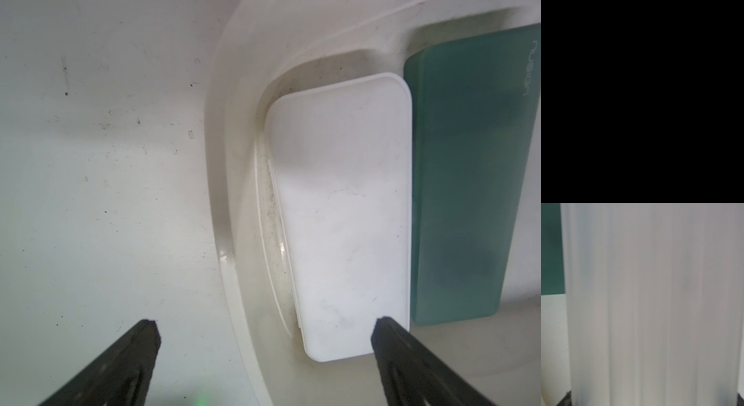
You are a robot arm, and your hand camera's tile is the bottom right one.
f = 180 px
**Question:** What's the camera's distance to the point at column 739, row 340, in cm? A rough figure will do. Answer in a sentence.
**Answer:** Measured from the camera, the point at column 739, row 340 is 16 centimeters away.

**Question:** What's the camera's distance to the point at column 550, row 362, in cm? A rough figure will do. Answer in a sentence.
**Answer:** Measured from the camera, the point at column 550, row 362 is 21 centimeters away.

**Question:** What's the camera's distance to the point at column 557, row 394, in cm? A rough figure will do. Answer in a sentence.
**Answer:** Measured from the camera, the point at column 557, row 394 is 21 centimeters away.

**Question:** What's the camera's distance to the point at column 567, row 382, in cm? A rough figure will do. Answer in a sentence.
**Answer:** Measured from the camera, the point at column 567, row 382 is 21 centimeters away.

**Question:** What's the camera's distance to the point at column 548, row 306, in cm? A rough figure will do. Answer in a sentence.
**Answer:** Measured from the camera, the point at column 548, row 306 is 20 centimeters away.

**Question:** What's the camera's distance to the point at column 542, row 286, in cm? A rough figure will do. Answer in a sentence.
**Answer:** Measured from the camera, the point at column 542, row 286 is 18 centimeters away.

